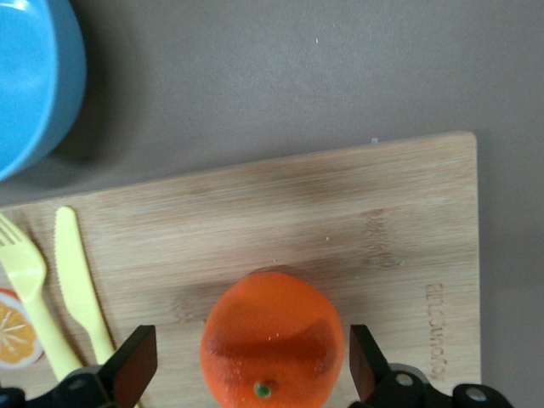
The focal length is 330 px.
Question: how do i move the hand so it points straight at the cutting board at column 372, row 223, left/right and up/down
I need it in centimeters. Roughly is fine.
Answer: 6 centimeters to the right, then 5 centimeters up

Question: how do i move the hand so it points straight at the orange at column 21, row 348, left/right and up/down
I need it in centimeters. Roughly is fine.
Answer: 16 centimeters to the left, then 4 centimeters down

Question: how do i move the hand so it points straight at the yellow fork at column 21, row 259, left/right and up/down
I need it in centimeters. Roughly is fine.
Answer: 14 centimeters to the left, then 3 centimeters up

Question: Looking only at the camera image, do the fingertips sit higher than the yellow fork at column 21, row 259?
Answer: no

